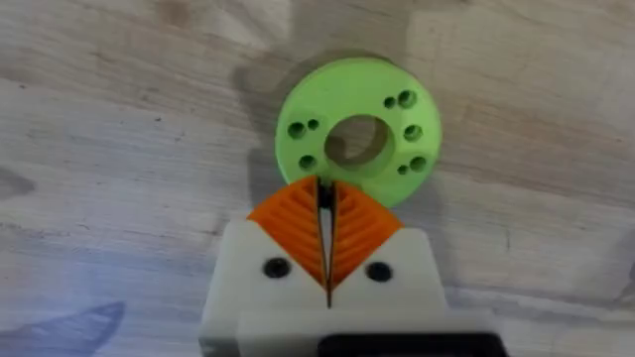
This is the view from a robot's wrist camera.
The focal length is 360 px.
Give me the depth of the lime-green disc at column 347, row 87. Report lengths in inches. Use a full sentence. In this image, the depth of the lime-green disc at column 347, row 87 is roughly 7.6 inches.
Give me the depth of point column 148, row 328. Report lengths in inches. Use a full sentence. In this image, the depth of point column 148, row 328 is roughly 10.3 inches.
Give me the depth of point column 99, row 154. Report lengths in inches. Use a full sentence. In this image, the depth of point column 99, row 154 is roughly 8.0 inches.
